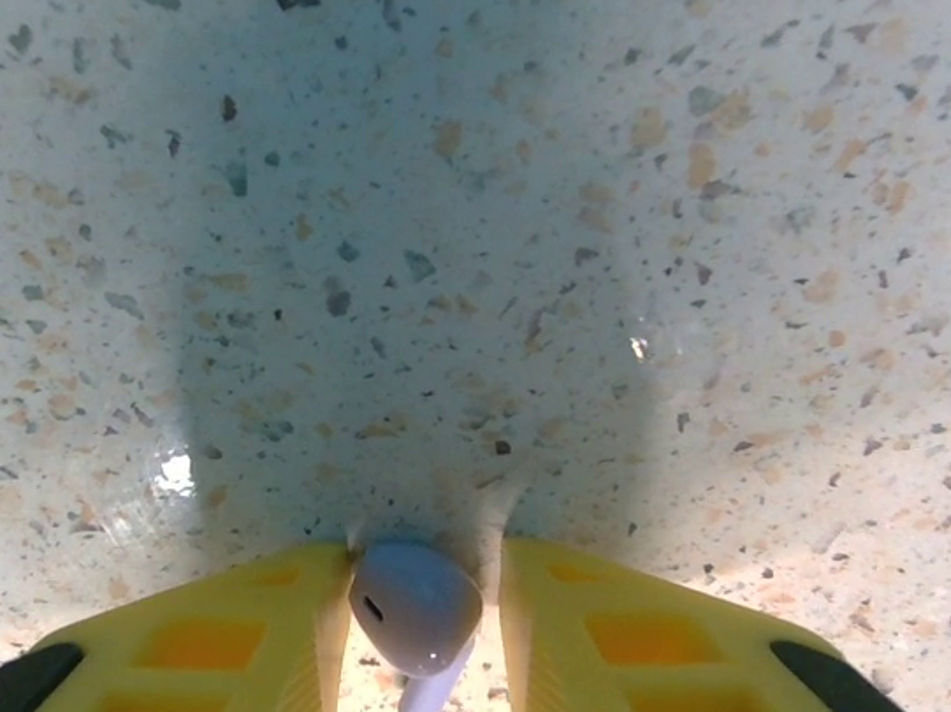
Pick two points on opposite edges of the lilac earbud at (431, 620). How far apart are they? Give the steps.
True size: about 1.4 cm
Edge pixels: (375, 646), (481, 598)
Size in the image = sqrt((481 - 375)^2 + (646 - 598)^2) = 116 px
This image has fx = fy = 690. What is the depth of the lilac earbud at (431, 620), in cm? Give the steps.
Depth = focal length * true size / size in the image = 690 * 1.4 / 116 = 8.3 cm
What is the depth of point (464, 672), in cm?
10.0
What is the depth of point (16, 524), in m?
0.088
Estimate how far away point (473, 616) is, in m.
0.087
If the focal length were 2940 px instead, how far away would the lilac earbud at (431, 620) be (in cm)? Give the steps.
Depth = focal length * true size / size in the image = 2940 * 1.4 / 116 = 35.5 cm
